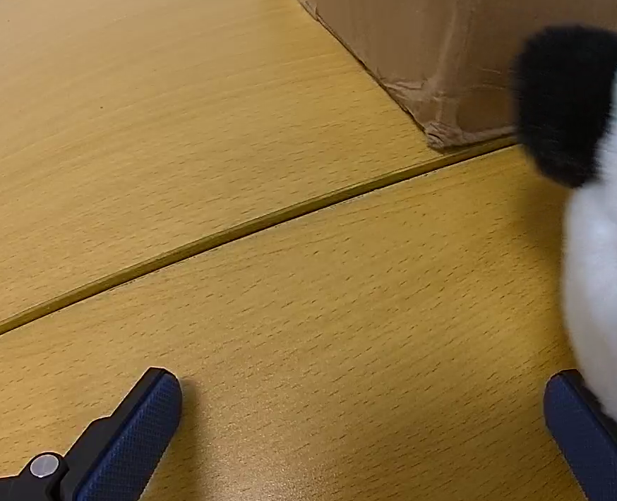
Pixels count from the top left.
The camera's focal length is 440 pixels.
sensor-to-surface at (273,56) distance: 0.22 metres
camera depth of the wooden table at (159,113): 0.20 metres
